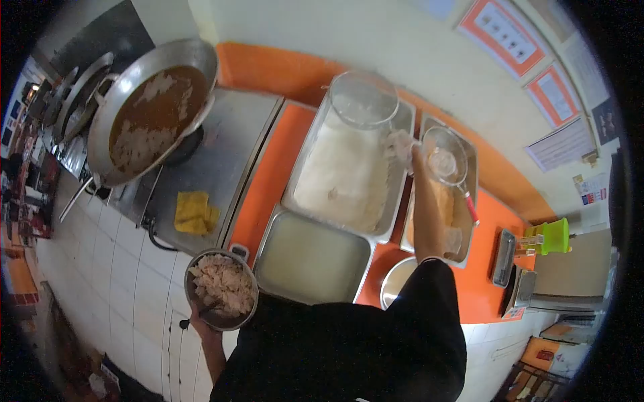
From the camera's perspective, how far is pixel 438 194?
2.499 feet

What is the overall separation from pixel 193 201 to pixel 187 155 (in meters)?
0.182

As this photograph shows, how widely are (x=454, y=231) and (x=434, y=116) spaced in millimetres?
454

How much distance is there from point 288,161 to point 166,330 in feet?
5.878

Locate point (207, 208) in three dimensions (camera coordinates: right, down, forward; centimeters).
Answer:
(-35.5, 3.0, 65.2)

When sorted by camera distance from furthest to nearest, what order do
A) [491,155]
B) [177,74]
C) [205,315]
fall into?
[491,155], [177,74], [205,315]

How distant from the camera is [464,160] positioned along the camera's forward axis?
0.629 m

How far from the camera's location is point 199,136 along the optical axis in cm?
68.8

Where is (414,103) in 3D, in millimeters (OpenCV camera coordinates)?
(425, -394, 697)

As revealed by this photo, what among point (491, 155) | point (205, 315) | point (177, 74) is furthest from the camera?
point (491, 155)

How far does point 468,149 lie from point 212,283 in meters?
1.017

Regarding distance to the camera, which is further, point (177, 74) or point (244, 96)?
point (244, 96)

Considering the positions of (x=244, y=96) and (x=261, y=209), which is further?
(x=244, y=96)

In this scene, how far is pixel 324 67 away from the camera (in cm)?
72.1

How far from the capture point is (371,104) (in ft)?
2.131

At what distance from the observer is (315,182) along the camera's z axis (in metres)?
0.701

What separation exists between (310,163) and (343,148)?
13.5 cm

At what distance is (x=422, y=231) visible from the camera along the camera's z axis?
38.6 cm

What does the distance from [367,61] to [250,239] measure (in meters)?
0.780

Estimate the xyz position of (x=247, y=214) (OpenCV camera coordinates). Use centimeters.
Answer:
(-20.8, 4.7, 65.9)

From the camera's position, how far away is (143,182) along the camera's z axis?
1.946 feet

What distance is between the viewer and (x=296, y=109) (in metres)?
0.753
